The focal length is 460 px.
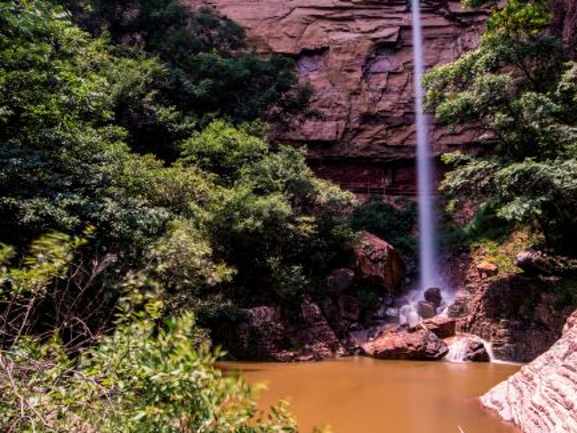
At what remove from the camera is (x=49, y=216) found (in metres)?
7.87

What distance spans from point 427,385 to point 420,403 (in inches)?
53.4

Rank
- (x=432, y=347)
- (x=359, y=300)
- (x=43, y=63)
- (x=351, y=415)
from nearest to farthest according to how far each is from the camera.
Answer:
(x=351, y=415) < (x=43, y=63) < (x=432, y=347) < (x=359, y=300)

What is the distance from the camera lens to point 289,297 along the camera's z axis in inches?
515

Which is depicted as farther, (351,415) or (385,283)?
(385,283)

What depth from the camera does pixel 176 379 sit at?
3.30 m

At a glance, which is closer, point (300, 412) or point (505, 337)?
point (300, 412)

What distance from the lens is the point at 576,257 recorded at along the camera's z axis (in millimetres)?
11521

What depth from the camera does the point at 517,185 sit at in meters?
11.1

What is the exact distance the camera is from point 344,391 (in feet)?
27.0

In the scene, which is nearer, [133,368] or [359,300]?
[133,368]

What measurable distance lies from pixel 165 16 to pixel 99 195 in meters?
13.1

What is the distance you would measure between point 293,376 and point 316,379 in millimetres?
572

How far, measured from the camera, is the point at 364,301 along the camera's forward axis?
48.8 ft

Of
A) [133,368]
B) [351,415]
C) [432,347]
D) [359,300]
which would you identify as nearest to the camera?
[133,368]

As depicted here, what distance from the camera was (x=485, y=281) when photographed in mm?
13319

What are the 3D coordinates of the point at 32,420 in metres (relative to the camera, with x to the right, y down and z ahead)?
(-1.38, 1.13, 2.80)

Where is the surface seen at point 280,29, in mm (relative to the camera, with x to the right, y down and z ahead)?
(-239, -9429, 23086)

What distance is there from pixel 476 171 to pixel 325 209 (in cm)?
488

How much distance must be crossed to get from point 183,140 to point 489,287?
1078cm

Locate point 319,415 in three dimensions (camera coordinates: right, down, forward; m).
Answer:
(0.50, 2.87, 6.69)

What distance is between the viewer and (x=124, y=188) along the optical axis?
392 inches

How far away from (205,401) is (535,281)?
11.4 metres
